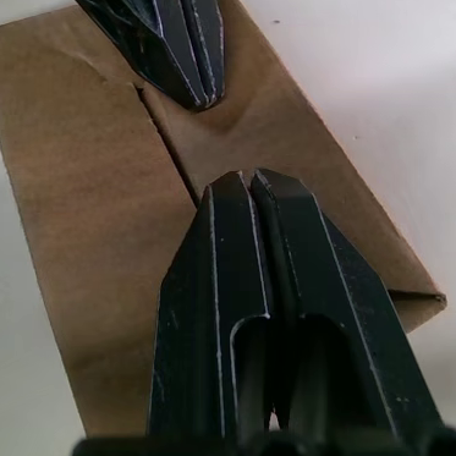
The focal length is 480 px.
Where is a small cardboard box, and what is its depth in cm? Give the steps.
Pixel: (110, 164)
Edges: (29, 245), (327, 130)
Apparent size = √((327 - 29)² + (245 - 130)²) = 319 px
Physical size ≈ 6.9 cm
Distance = focal length × physical size / apparent size = 480 × 6.9 / 319 = 10.4 cm
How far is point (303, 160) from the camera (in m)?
0.11
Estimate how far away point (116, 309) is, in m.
0.09
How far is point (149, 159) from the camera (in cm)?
11.0
